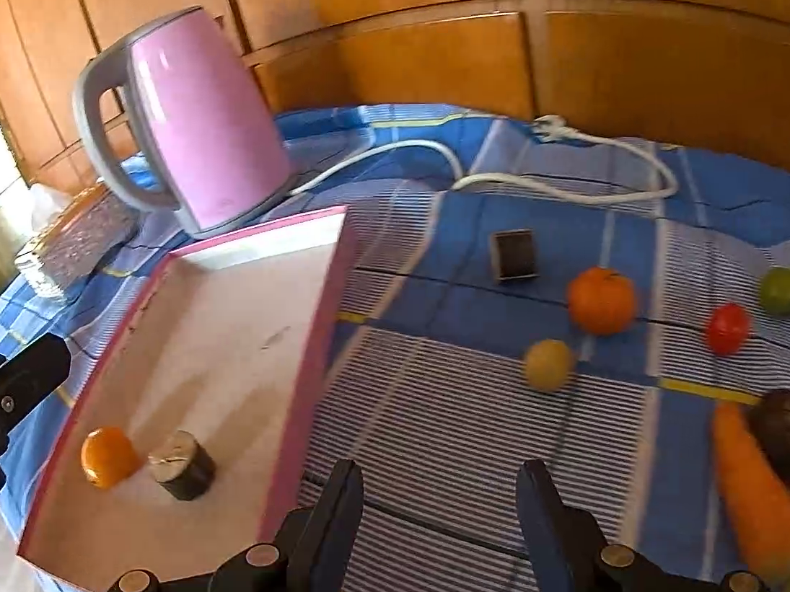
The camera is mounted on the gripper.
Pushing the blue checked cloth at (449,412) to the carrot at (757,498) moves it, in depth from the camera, closer
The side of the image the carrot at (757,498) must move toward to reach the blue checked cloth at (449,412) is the left.
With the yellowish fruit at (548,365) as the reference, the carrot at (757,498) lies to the right in the picture.
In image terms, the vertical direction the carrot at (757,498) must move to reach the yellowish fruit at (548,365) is up.
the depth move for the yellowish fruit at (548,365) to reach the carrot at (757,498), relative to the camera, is closer
